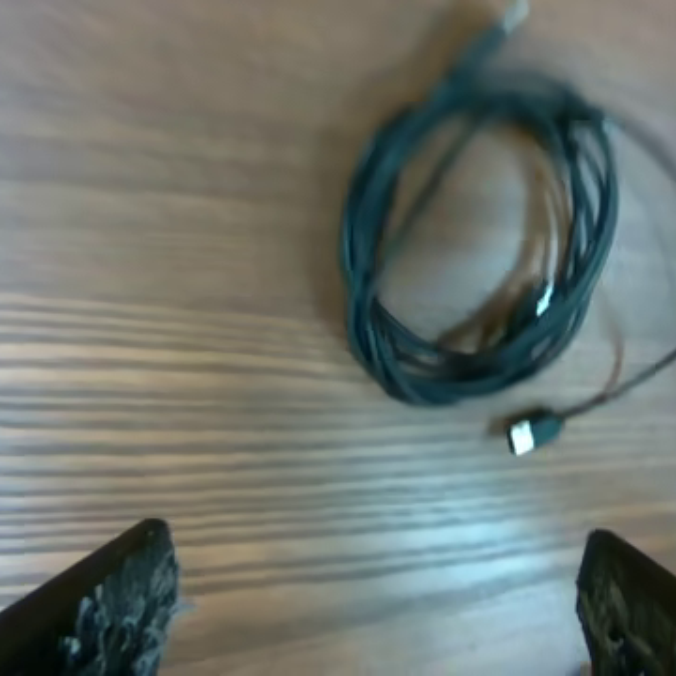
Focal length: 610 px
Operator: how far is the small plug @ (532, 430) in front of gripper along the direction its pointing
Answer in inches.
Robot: In the gripper's forward direction, the gap from the tips to the small plug @ (532, 430) measures 6.8 inches.
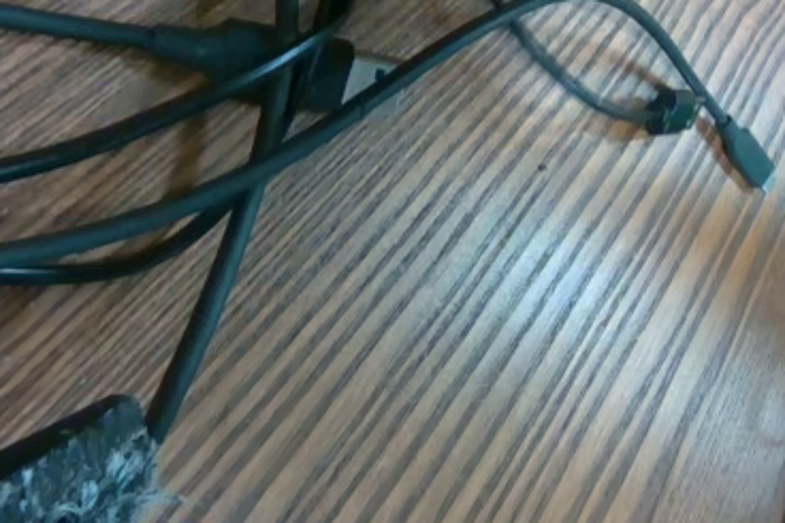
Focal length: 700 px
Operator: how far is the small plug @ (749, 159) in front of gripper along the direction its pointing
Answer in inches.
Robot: In the gripper's forward direction, the gap from the tips to the small plug @ (749, 159) measures 6.7 inches.
